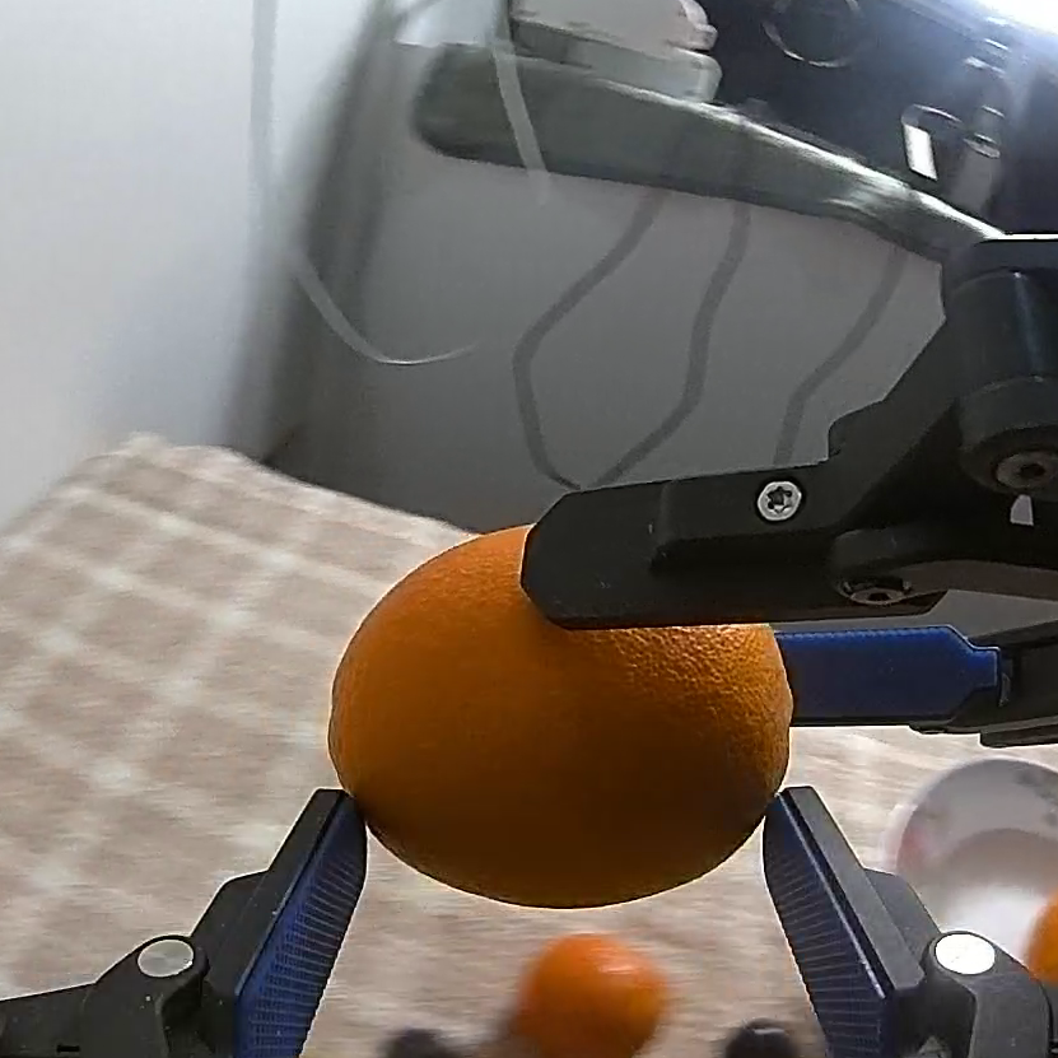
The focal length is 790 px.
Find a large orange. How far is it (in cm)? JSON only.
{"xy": [527, 760], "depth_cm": 9.8}
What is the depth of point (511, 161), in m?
0.47
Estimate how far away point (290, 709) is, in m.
0.24
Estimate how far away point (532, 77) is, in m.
0.44
